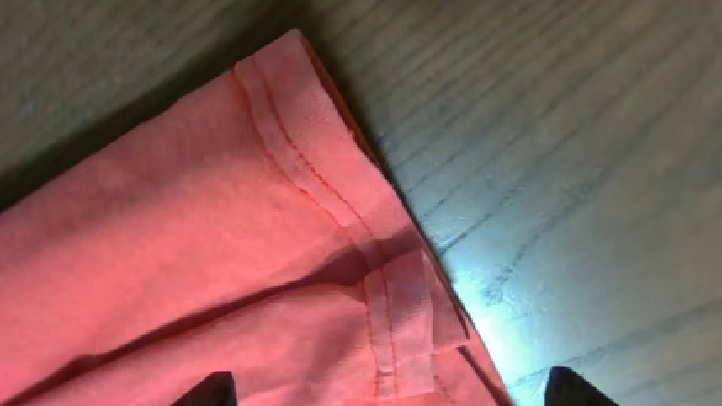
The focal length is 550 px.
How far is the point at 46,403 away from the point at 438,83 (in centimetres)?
16.2

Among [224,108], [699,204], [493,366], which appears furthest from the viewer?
[493,366]

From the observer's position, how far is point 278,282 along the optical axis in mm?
169

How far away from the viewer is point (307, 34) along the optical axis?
0.479 ft

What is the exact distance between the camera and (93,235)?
157 millimetres

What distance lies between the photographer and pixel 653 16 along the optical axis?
145 millimetres

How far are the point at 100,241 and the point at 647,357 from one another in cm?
18.3

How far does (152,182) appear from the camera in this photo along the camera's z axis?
152mm

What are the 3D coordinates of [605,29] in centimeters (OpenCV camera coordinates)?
(6.7, -4.7, 14.6)

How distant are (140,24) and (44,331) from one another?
9.9 cm

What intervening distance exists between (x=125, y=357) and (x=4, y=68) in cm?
9.2

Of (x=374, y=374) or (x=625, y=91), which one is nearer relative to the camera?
(x=625, y=91)

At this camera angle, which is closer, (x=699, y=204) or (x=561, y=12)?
(x=561, y=12)

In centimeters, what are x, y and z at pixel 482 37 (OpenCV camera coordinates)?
(3.3, -4.4, 14.7)

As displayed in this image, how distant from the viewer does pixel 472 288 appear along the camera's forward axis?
175mm

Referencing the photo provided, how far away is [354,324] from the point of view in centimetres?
17.1

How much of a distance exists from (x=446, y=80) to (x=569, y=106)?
0.037 meters

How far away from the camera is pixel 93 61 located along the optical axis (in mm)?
148

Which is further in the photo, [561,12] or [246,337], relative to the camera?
[246,337]

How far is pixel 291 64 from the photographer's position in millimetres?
134

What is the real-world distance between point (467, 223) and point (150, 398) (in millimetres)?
118

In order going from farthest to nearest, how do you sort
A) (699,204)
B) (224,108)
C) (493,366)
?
1. (493,366)
2. (699,204)
3. (224,108)

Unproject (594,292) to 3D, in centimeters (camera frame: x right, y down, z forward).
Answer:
(7.8, 3.0, 17.6)
